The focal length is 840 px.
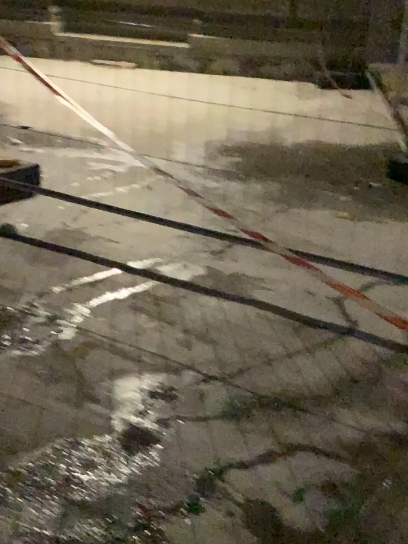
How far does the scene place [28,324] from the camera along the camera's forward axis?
3.26 metres

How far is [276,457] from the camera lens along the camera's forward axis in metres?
2.47

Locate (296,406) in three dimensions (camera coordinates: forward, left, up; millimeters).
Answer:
(2764, -307, -445)

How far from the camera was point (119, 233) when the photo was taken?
4246mm

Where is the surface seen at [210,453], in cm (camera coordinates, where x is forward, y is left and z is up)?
(247, -2, -54)

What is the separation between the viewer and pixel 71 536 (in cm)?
209

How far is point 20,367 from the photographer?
2.93 meters

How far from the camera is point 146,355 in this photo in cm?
306

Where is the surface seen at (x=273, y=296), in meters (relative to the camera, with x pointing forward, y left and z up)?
(3.61, -0.30, -0.10)

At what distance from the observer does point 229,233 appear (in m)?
4.30

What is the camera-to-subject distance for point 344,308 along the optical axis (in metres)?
3.55

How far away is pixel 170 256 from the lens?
3980 mm
